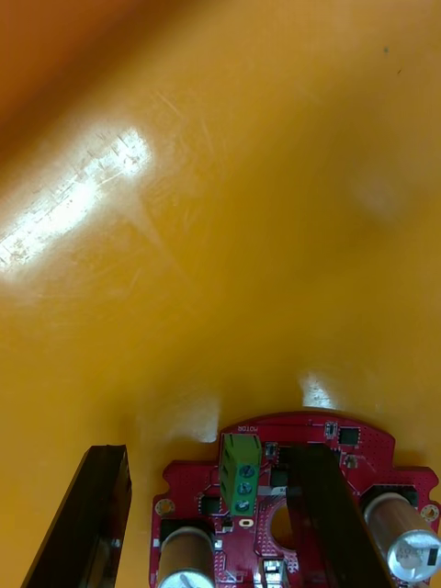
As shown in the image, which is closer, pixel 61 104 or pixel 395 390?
pixel 61 104

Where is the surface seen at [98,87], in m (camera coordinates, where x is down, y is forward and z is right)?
(-0.045, 0.082, -0.026)

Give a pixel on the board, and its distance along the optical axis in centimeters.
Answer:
(276,501), 10.8 centimeters

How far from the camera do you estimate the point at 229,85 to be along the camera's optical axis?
8.3 cm

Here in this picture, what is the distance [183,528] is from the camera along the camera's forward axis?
0.107 meters

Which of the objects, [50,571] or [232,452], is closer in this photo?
[50,571]

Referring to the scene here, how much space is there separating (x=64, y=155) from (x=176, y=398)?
71 mm

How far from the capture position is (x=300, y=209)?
3.57 inches

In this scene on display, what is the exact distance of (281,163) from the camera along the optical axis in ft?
0.288

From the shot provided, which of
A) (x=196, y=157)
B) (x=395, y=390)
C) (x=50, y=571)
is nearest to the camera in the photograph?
(x=50, y=571)

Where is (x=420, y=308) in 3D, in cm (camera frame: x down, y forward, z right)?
(0.6, 9.9, 5.8)

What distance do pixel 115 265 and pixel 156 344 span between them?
24 millimetres

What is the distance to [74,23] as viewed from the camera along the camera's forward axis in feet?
0.256

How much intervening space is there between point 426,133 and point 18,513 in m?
0.161

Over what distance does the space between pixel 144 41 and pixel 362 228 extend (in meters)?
0.068

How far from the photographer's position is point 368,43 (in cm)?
8.1

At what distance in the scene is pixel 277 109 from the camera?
0.276 feet

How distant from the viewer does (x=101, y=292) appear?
0.312 ft
